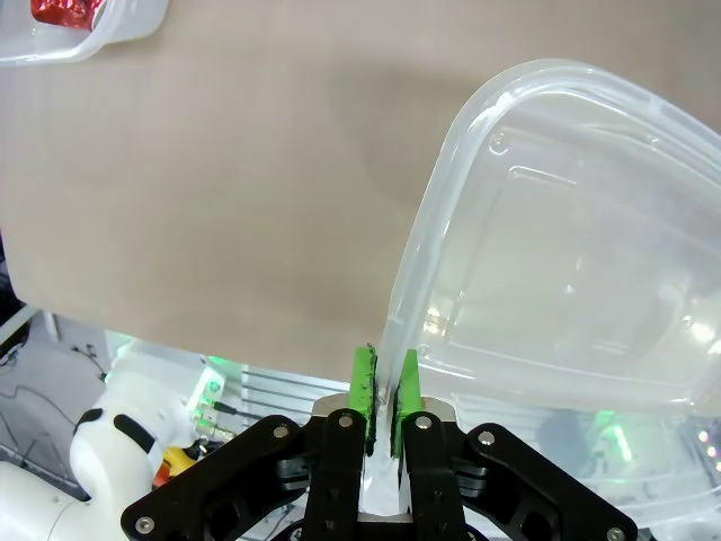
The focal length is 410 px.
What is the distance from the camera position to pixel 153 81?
279mm

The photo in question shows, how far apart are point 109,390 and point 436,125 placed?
0.49 metres

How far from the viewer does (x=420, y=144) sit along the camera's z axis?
296 millimetres

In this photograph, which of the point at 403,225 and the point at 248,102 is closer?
the point at 248,102

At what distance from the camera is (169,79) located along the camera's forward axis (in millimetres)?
278

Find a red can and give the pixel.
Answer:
(68, 10)

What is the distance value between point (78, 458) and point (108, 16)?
17.40 inches

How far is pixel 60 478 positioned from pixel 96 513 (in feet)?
9.97

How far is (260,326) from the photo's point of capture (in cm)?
37.6

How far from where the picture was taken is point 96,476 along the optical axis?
0.34m

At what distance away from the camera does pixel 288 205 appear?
0.32 m

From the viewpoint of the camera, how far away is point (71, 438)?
6.333 ft

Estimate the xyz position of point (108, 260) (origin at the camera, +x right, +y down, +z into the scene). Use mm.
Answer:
(-251, -16, 355)

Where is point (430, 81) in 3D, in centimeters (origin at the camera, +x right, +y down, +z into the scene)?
(5.1, -14.3, 27.4)

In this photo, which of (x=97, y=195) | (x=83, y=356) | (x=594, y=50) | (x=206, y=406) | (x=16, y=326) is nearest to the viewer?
(x=594, y=50)

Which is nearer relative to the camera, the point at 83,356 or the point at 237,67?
the point at 237,67

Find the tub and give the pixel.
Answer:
(563,259)

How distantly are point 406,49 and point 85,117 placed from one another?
28.5 cm

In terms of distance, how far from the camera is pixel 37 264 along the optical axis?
363mm
